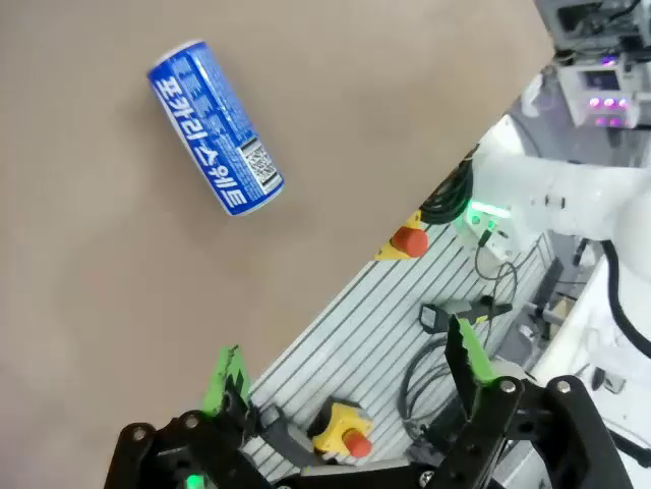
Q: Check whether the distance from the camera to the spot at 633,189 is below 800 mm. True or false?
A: true
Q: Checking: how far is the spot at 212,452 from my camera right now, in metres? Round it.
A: 0.08
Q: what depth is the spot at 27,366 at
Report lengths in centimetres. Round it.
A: 25
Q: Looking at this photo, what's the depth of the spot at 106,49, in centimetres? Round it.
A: 23
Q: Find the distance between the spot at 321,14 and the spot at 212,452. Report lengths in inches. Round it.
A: 14
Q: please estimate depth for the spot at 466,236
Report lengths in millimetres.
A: 620
